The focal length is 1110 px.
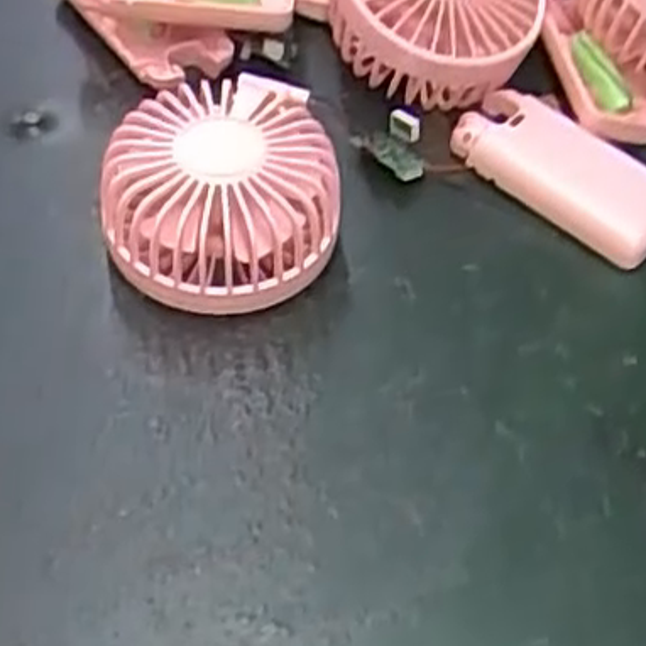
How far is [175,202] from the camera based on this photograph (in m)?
0.393

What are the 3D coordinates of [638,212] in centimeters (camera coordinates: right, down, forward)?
(12.3, -4.3, 43.3)

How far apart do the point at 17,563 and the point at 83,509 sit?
0.087 ft

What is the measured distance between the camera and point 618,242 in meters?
0.434

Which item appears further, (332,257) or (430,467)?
(332,257)

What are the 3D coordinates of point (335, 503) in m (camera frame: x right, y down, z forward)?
(0.004, 0.060, 0.368)

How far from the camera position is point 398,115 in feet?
1.494

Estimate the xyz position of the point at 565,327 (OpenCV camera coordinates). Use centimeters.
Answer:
(9.1, 0.2, 41.6)

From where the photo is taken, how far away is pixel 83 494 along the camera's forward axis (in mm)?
366

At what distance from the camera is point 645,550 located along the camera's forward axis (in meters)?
0.362

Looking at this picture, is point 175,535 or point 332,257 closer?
point 175,535

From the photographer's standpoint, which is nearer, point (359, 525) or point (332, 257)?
point (359, 525)

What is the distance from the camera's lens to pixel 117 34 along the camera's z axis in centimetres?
49.0

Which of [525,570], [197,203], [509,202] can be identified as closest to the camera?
[525,570]

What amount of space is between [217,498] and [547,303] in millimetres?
146

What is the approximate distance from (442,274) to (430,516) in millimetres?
102

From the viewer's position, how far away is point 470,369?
40.2 centimetres

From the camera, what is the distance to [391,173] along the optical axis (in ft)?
1.484

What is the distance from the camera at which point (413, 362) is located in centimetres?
40.3

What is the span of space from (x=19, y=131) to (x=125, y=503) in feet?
0.591

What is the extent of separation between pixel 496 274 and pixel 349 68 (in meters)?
0.125

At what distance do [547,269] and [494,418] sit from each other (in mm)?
76

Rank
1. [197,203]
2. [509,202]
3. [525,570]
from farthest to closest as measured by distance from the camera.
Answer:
[509,202] → [197,203] → [525,570]
